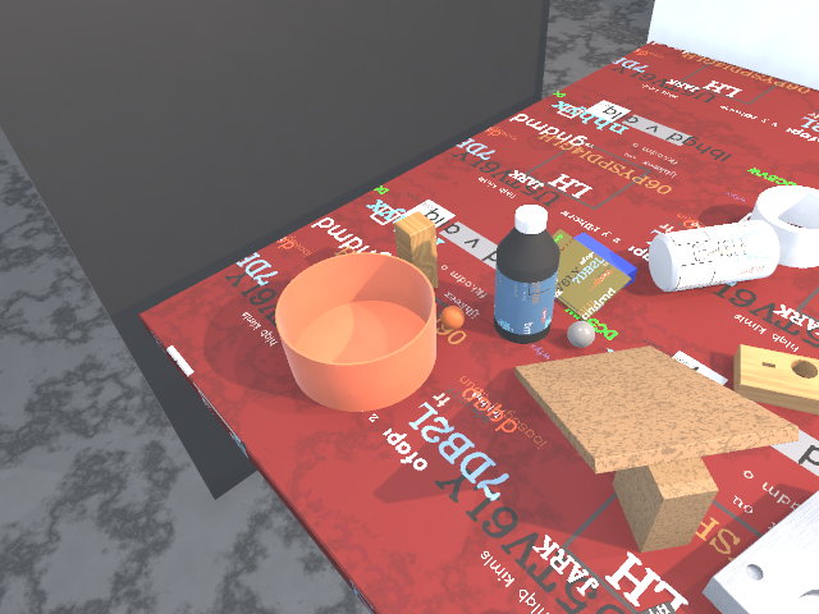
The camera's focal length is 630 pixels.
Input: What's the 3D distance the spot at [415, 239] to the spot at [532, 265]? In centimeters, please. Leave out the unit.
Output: 14.2
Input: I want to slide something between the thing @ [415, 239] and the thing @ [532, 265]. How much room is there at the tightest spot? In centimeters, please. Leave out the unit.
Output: 8.2
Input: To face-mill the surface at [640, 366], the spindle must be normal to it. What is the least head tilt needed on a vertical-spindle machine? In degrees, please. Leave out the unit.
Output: 33
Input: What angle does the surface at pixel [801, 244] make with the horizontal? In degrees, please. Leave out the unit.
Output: 90
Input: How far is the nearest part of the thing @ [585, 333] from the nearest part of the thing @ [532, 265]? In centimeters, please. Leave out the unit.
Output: 2.1
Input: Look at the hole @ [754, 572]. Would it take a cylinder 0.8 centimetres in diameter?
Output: yes
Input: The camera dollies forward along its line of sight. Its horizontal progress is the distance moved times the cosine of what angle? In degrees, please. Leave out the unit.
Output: 45
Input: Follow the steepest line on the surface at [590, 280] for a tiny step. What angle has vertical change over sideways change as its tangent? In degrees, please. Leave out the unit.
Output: 23
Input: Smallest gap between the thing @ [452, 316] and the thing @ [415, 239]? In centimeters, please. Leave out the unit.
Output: 5.0
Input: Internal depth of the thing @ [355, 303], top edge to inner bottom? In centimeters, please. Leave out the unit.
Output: 7.1
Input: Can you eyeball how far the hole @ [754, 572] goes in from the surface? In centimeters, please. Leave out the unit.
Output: 0.5
